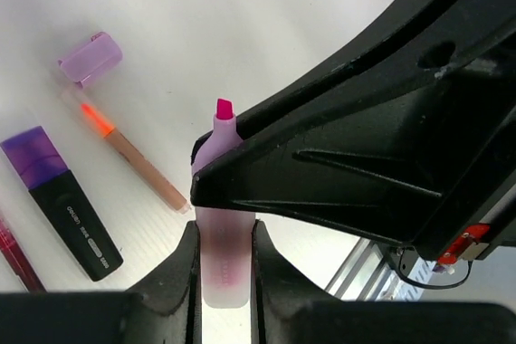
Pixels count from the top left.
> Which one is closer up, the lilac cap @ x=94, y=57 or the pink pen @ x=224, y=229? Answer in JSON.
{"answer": "pink pen"}
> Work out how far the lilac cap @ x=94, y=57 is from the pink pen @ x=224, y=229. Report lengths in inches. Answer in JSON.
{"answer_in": 6.6}
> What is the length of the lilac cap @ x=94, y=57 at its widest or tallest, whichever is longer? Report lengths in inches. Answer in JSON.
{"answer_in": 1.6}
